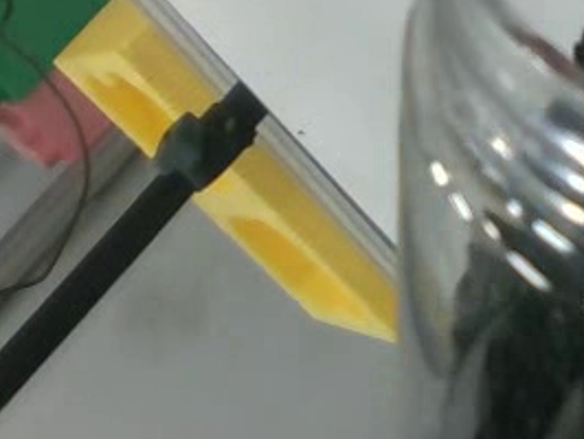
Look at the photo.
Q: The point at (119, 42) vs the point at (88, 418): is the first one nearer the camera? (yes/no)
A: yes
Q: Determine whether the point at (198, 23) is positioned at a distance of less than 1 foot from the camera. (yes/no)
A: no
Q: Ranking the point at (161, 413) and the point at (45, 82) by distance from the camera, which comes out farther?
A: point at (45, 82)
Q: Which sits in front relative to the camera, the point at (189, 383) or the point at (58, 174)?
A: point at (189, 383)
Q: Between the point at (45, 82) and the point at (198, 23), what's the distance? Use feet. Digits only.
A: 5.5
